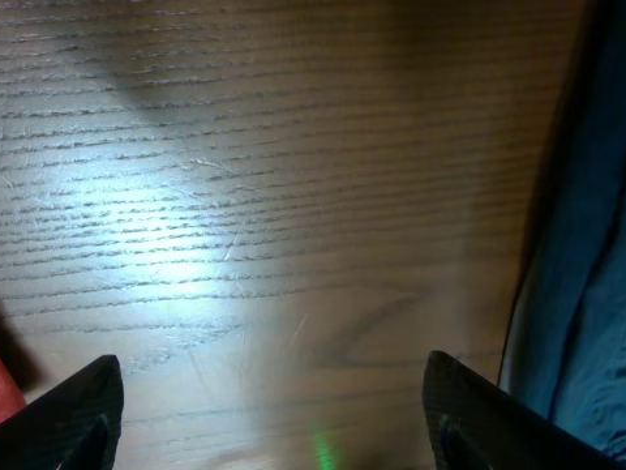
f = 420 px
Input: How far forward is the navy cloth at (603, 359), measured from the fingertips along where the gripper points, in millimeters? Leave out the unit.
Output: 91
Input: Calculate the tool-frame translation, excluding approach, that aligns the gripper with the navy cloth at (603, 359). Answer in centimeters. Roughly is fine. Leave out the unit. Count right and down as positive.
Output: [16, 7]
